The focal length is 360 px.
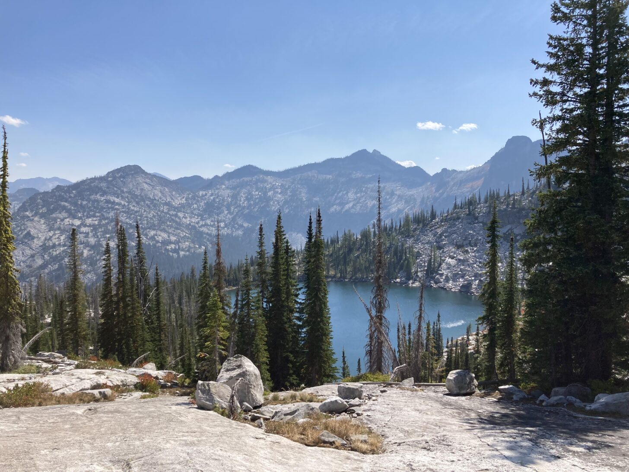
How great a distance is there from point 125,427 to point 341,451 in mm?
6280

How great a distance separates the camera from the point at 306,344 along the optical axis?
4350 centimetres

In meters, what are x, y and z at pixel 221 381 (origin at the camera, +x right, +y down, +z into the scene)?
(-4.13, 6.47, 16.00)

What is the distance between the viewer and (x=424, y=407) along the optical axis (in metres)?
15.4

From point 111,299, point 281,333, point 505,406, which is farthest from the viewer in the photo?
point 111,299

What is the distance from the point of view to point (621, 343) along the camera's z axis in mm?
16938

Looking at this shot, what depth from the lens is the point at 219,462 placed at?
26.3 ft

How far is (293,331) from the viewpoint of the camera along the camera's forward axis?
150 ft

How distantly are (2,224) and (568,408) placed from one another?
122ft

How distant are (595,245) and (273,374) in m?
36.5

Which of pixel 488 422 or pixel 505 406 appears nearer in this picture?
pixel 488 422

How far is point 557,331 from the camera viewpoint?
18.2m

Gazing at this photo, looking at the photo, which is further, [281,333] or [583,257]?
[281,333]

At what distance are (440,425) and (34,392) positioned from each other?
54.0 feet

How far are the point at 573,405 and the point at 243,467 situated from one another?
14458 mm

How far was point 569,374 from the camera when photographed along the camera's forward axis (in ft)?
59.4

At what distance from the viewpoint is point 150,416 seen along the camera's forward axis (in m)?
11.6

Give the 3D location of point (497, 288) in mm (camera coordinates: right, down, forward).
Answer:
(19481, 5576, 38094)

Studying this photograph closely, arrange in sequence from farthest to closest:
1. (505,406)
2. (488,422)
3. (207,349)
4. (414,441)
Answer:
(207,349) → (505,406) → (488,422) → (414,441)

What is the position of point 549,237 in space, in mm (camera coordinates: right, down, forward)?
(12072, 78, 18438)

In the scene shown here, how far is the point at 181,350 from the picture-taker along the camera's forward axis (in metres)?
78.3

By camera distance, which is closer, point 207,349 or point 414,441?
point 414,441

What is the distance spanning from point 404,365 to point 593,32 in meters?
24.8
